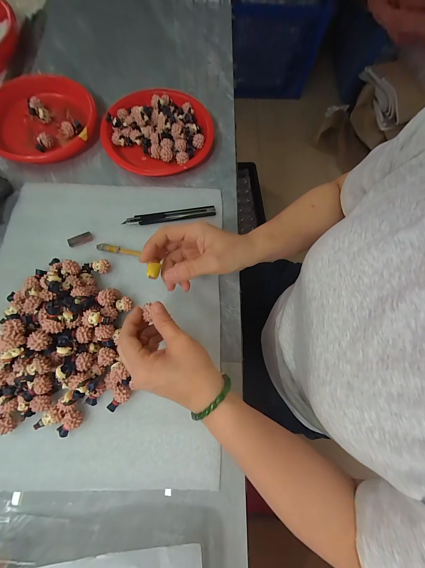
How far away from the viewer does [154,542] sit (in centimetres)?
24.0

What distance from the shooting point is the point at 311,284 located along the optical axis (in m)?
0.263

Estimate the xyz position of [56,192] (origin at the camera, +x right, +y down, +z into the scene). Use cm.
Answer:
(-24.0, -13.9, 35.7)

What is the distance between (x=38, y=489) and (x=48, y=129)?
527 millimetres

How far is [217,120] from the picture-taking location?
42.9 centimetres

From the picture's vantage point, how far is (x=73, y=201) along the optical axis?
35.4 centimetres

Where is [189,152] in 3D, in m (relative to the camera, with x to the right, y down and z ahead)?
(-0.040, -0.221, 0.398)

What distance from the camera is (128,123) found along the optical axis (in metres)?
0.397

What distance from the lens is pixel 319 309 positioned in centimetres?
24.5

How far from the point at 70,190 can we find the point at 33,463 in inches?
14.35

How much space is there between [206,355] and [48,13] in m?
0.785

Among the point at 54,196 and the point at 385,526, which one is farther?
the point at 54,196

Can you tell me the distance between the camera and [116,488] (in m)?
0.252

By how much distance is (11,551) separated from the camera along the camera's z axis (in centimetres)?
23.0

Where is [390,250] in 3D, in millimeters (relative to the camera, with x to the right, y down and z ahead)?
(143, -26, 189)

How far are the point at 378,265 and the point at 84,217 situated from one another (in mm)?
374

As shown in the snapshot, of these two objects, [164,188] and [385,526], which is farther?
[164,188]

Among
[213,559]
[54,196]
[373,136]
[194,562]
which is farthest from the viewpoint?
[373,136]

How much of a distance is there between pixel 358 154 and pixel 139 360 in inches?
84.34

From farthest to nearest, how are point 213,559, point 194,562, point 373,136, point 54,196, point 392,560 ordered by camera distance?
point 373,136 > point 54,196 > point 213,559 > point 194,562 > point 392,560

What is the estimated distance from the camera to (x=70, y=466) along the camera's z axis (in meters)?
0.256

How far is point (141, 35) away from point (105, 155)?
28.4 centimetres

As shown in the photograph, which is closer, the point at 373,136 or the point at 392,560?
the point at 392,560
